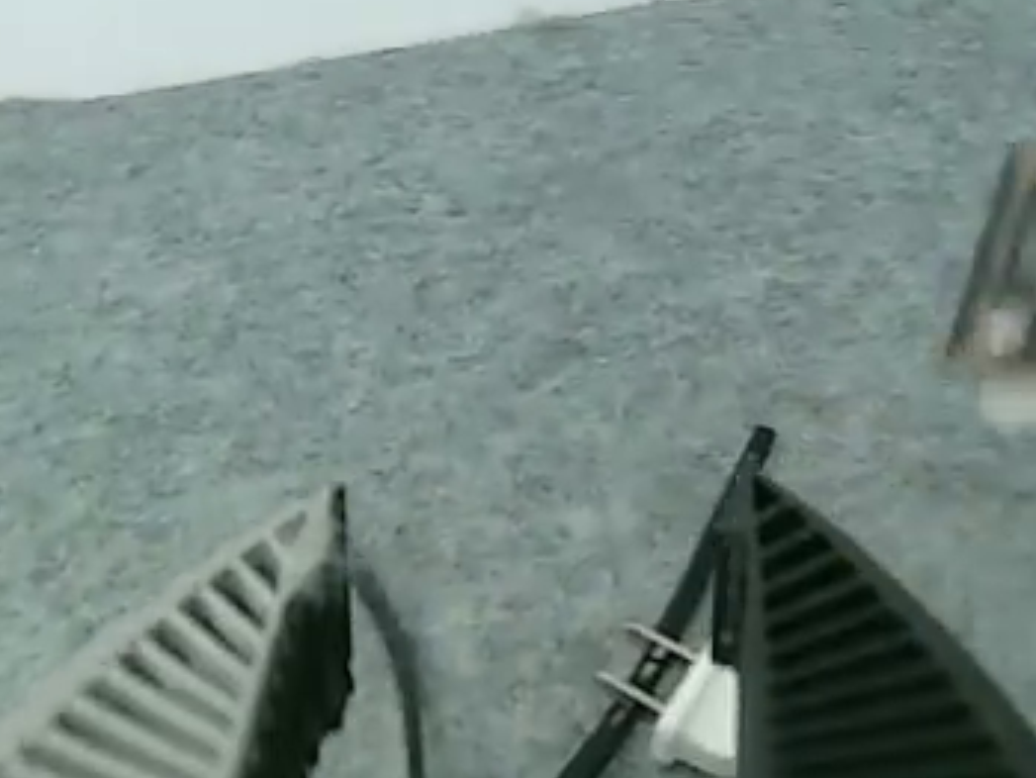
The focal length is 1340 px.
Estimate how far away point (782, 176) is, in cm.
38.4
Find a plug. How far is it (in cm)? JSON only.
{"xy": [693, 731], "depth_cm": 24.2}
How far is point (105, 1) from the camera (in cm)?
44.2
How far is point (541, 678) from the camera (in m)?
0.263
